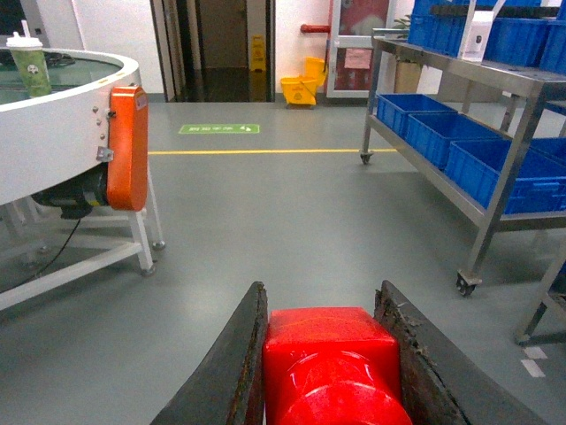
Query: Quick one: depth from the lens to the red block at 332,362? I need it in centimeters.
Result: The camera is 7.7 cm from the red block at 332,362.
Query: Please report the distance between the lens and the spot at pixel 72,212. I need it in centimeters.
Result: That's 133.8 cm.
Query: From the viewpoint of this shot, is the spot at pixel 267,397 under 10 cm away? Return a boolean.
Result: True
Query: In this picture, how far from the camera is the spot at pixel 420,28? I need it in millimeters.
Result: The spot at pixel 420,28 sits about 2091 mm away.
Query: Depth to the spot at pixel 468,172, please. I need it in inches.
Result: About 60.2 in from the camera.
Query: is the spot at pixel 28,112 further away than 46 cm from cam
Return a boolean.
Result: True
